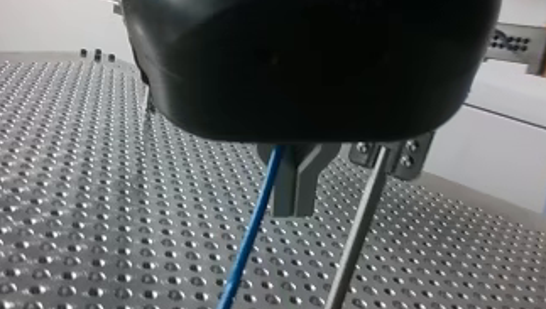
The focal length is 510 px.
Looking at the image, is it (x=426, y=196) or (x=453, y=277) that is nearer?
(x=453, y=277)

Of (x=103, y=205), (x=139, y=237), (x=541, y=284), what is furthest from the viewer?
(x=541, y=284)

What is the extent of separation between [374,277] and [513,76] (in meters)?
0.980

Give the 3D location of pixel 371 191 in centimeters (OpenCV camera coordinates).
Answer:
(4.3, 1.6, 22.6)

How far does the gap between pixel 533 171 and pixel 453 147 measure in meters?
0.146

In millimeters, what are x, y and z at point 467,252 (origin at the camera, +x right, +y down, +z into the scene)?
(158, 80, 422)

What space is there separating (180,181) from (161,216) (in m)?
0.072

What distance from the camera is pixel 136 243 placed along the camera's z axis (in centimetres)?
31.8

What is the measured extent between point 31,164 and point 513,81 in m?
1.077

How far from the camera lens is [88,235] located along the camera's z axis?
31.4 centimetres

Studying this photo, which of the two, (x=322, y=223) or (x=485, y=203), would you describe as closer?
(x=322, y=223)

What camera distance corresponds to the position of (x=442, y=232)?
0.452 metres

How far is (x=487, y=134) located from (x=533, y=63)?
773 millimetres

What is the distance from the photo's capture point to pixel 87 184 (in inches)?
14.98

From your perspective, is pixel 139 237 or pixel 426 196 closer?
pixel 139 237

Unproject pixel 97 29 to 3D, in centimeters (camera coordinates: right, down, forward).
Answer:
(-50.1, -35.6, 147.6)

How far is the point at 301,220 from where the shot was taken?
0.407 m

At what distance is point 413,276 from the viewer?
1.186ft

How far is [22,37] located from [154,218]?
1.536m

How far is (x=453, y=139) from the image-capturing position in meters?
1.033

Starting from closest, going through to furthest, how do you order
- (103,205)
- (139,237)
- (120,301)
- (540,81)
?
(120,301) → (139,237) → (103,205) → (540,81)

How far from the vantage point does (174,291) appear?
28.2 centimetres

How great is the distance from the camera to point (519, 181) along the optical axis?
3.225 feet
